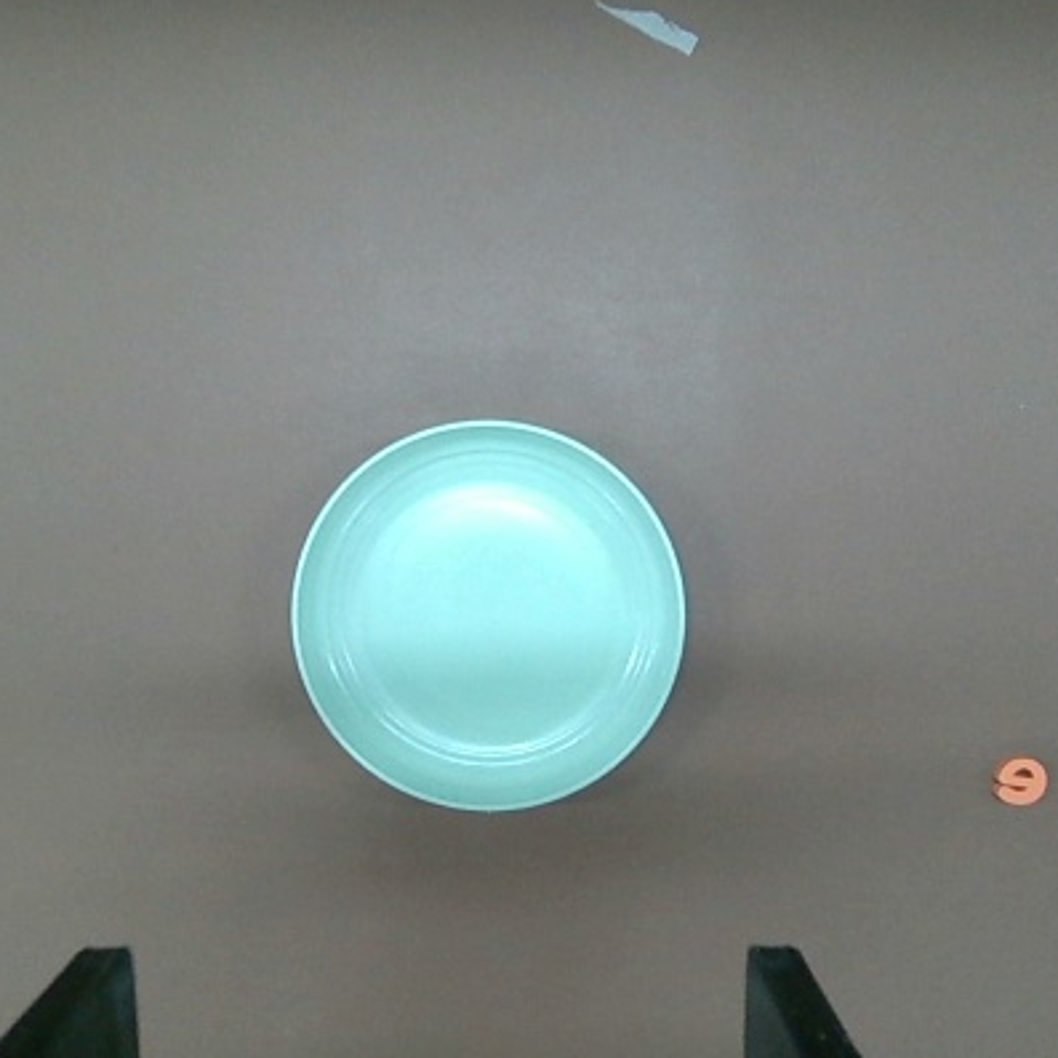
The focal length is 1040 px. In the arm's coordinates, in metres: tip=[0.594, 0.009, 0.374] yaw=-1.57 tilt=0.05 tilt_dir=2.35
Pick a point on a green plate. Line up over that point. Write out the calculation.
Green plate: pixel (486, 582)
Spot straight below the gripper: (518, 608)
Error right in the picture ≈ -0.016 m
Error up in the picture ≈ 0.014 m
Picture right, in the arm's axes = (cos(yaw), sin(yaw)) = (cos(-1.57), sin(-1.57)) = (0.001, -1.000)
Picture up, in the arm's axes = (-sin(yaw), cos(yaw)) = (1.000, 0.001)
Move = error right × picture right + error up × picture up = -0.016 × (0.001, -1.000) + 0.014 × (1.000, 0.001) = (0.014, 0.016) m
Target = tip + move = (0.594, 0.009) + (0.014, 0.016) = (0.608, 0.025) m
Distance to move = √(0.014² + 0.016²) = 0.021 m
Lined up before the move (within 0.02 m)? 0.021 ≥ 0.02, so no
